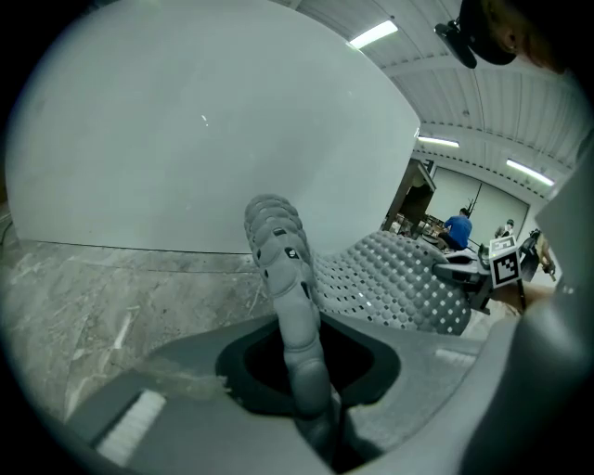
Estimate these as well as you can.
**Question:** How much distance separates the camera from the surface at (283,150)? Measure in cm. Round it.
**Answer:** Approx. 23 cm.

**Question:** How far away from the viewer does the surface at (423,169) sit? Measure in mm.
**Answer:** Approx. 969 mm.

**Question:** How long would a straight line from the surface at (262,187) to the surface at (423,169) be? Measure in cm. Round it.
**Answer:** Approx. 152 cm.

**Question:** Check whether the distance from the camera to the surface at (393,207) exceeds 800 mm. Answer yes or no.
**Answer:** Yes.

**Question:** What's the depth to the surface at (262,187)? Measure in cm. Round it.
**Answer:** Approx. 26 cm.

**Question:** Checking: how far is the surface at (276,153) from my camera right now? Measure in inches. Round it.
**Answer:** Approx. 9 in.

